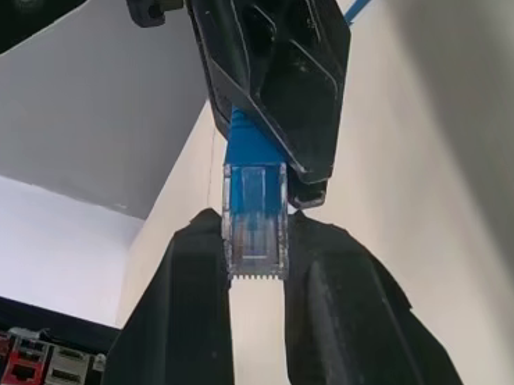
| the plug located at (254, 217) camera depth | 9.1cm |
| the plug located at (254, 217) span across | 1.0cm |
